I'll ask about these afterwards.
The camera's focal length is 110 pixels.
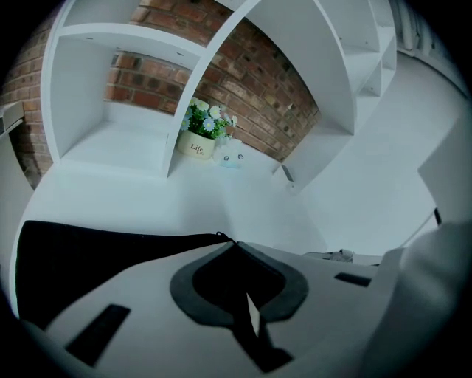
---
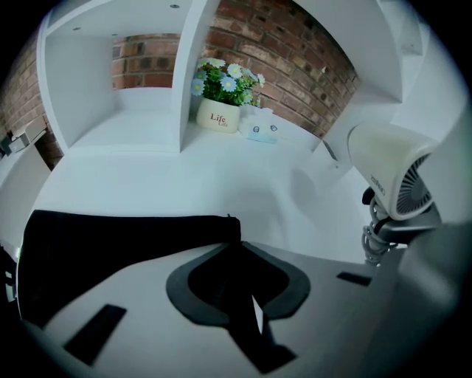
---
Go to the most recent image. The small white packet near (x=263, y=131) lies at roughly 32.3 centimetres from the camera.
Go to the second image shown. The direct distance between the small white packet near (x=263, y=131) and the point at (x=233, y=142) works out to 12.1 centimetres.
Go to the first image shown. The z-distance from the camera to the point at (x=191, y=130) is 30.4 centimetres.
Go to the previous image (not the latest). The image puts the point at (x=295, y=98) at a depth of 47.1 centimetres.
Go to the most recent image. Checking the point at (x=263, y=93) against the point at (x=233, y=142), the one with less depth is the point at (x=233, y=142).
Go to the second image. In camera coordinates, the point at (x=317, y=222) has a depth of 20.6 centimetres.
